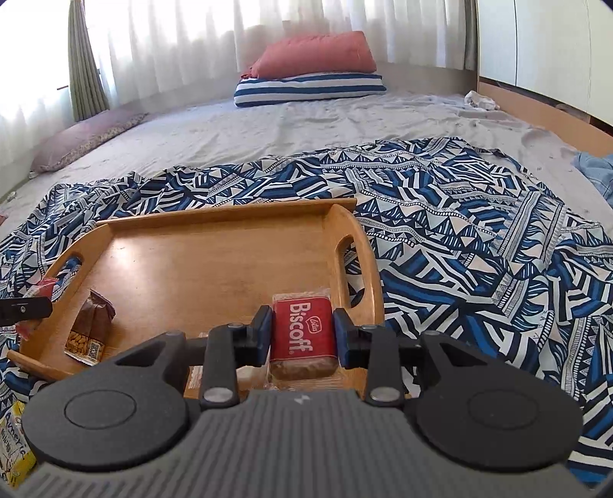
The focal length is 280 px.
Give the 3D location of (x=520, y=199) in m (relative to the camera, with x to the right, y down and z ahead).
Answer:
(0.340, -0.070, 0.347)

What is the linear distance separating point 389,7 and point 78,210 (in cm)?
158.1

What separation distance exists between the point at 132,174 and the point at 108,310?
414 mm

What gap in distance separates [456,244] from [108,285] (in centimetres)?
38.6

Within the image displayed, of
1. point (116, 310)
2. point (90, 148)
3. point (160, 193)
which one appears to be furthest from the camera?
point (90, 148)

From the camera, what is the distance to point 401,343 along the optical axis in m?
0.086

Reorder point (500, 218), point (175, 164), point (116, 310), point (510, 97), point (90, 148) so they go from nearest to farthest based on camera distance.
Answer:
point (116, 310)
point (500, 218)
point (175, 164)
point (510, 97)
point (90, 148)

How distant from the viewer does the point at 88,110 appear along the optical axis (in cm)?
117.8

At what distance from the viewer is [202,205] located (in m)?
0.399

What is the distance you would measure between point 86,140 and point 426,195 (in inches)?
56.62

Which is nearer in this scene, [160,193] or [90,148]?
[160,193]

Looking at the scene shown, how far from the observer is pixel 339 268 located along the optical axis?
10.03 inches

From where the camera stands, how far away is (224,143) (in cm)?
66.8

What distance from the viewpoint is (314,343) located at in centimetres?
12.0

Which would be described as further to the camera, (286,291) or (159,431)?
(286,291)

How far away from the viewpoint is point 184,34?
114.3cm

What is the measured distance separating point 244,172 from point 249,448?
1.485 feet

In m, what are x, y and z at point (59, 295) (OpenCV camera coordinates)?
(-0.298, 0.063, 0.250)

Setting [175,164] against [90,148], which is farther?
[90,148]

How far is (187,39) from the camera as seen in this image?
1163 mm

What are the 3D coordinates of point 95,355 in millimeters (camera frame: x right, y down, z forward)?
(-177, 96, 183)

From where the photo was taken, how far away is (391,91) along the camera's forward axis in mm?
1145

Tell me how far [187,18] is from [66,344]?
5.360 feet
